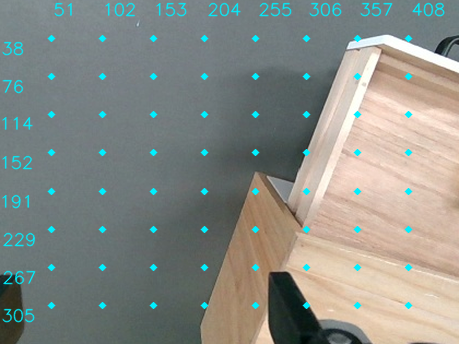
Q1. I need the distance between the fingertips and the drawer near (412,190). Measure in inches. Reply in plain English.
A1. Something like 15.9 in.

